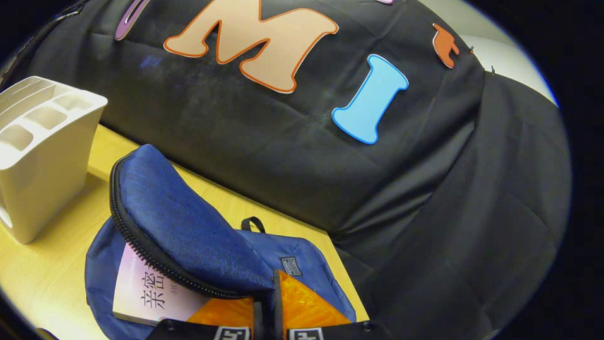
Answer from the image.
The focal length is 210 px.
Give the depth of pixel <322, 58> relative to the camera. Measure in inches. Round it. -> 18in from the camera.
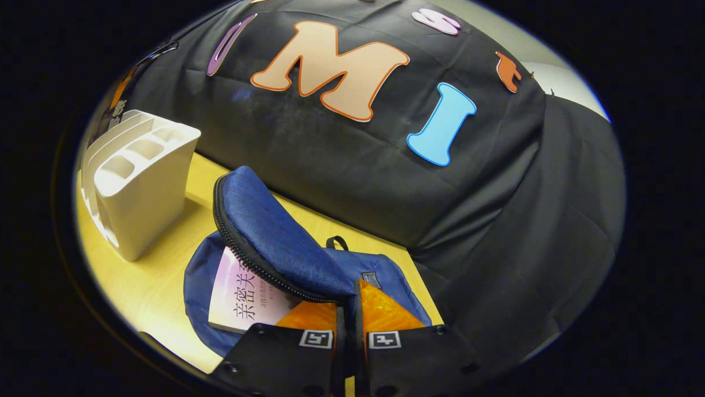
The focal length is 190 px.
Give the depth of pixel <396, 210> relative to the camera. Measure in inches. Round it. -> 24in from the camera.
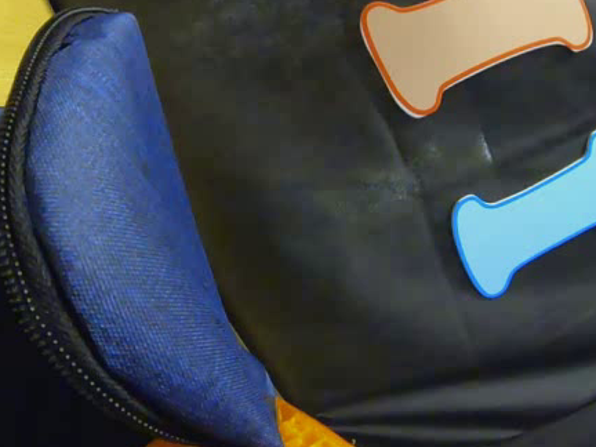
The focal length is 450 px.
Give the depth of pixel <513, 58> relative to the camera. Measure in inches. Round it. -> 18in from the camera.
